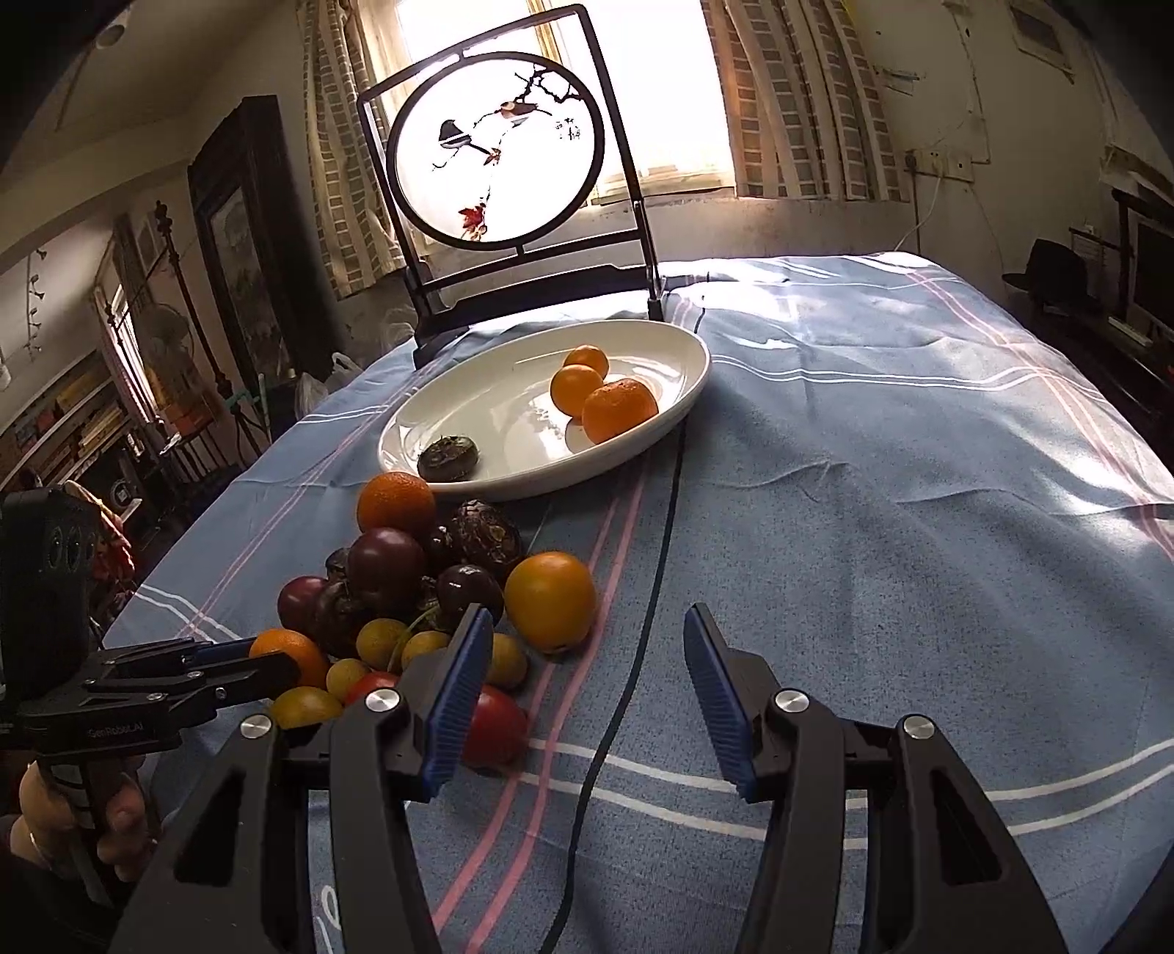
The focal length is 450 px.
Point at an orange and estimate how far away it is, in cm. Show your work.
Position in the image: (613, 409)
Edges: (583, 424), (649, 390)
Apparent size = sqrt((649 - 583)**2 + (424 - 390)**2) = 74 px
Real size ~ 4.4 cm
Depth = focal length * real size / apparent size = 450 * 4.4 / 74 = 26.8 cm
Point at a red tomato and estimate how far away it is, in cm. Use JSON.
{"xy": [499, 730], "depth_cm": 13.4}
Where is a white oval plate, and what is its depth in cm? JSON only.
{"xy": [495, 398], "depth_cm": 39.3}
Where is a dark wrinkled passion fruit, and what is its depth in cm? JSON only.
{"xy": [450, 459], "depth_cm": 28.1}
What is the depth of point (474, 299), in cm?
60.6
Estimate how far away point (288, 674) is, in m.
0.153
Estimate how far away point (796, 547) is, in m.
0.184
